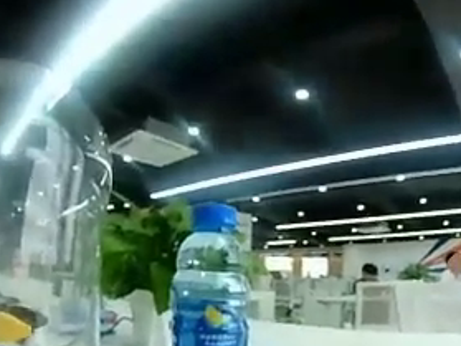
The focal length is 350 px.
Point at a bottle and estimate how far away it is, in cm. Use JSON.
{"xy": [209, 292], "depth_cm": 26.8}
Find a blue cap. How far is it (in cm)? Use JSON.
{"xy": [212, 217], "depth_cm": 29.6}
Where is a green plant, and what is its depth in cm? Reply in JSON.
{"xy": [142, 239], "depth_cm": 57.0}
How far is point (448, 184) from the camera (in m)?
5.012
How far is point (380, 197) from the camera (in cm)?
526.3
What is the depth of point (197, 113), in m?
3.684
